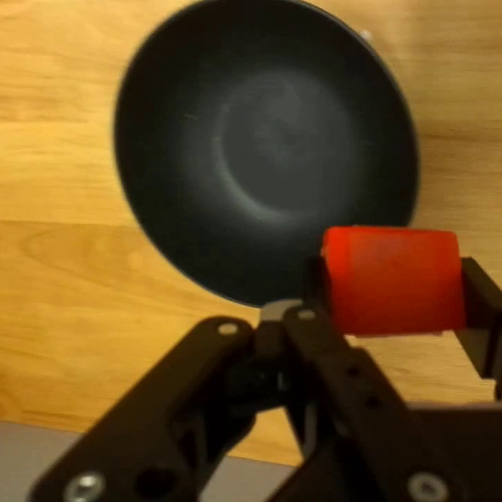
To pick up the red block, how wide is it across? Tell me briefly.
A gripper closing on the red block needs an opening of about 4.2 cm.

depth from camera for the red block
Tell me briefly.
The estimated depth of the red block from the camera is 15.2 cm.

